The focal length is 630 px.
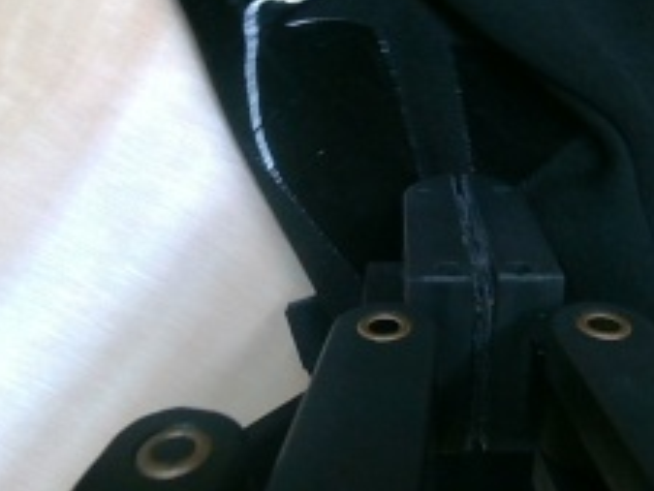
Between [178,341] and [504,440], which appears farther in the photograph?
[178,341]

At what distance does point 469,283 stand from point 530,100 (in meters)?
0.052

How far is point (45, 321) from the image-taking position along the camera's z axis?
117 mm

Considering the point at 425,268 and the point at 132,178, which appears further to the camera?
the point at 132,178

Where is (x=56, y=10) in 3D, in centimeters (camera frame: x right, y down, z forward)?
(-5.2, -4.6, 13.0)

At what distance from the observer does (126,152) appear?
123 millimetres

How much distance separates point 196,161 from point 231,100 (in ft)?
0.055

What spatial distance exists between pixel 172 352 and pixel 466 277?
0.189 ft

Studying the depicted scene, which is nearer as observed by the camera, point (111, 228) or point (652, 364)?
point (652, 364)

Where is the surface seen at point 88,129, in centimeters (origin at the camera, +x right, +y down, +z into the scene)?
(-4.4, -2.2, 12.4)

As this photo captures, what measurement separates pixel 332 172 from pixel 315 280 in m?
0.019

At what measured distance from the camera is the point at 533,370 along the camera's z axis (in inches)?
3.14

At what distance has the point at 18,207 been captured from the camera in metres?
0.122

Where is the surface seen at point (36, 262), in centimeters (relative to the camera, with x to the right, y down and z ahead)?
(-5.1, 0.3, 11.9)

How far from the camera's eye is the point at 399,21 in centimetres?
11.8

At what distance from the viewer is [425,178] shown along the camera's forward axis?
0.110m

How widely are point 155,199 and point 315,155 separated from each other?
3.2 cm

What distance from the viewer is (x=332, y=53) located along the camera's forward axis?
0.382ft

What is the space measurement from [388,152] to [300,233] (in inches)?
0.86

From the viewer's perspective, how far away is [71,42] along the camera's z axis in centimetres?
12.8

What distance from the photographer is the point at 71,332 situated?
11.6cm
